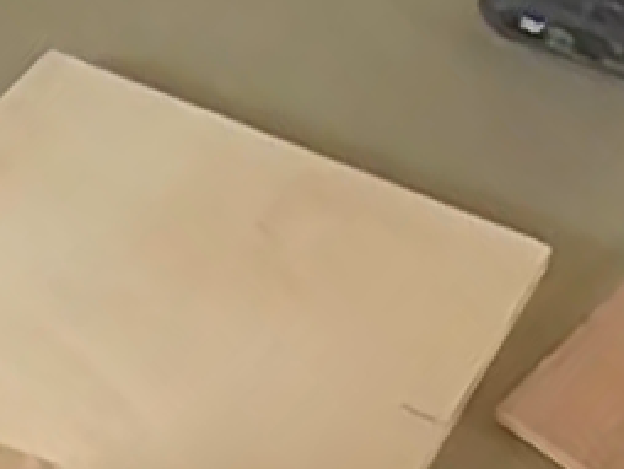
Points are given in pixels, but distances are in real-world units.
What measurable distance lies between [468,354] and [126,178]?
0.690 ft

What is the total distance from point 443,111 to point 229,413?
0.805ft

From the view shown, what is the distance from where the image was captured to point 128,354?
0.734 m

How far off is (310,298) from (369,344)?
0.137 ft

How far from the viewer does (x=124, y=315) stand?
748mm

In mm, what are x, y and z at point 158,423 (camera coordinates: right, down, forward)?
(-74, 91, 710)

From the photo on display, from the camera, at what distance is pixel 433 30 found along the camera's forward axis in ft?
2.921

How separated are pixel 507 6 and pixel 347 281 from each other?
236 mm

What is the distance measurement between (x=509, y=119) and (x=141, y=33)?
22.5cm

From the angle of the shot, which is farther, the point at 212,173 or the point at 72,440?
the point at 212,173

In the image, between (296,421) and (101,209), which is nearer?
(296,421)

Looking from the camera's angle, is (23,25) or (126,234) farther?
(23,25)

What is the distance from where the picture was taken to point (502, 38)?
0.901 meters

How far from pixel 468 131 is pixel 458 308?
150 mm

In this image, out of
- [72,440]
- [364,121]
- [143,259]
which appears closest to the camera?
[72,440]

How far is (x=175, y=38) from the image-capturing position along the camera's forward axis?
2.927 ft

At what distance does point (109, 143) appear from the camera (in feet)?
2.675

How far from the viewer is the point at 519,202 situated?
0.837 metres

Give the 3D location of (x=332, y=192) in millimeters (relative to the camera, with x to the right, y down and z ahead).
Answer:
(11, -22, 794)

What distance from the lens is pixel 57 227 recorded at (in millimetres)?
781

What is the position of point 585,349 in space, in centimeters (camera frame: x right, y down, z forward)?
(13.4, 5.7, 74.5)

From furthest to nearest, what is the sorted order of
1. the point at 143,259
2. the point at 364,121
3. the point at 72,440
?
the point at 364,121 > the point at 143,259 > the point at 72,440

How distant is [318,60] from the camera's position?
2.884 ft
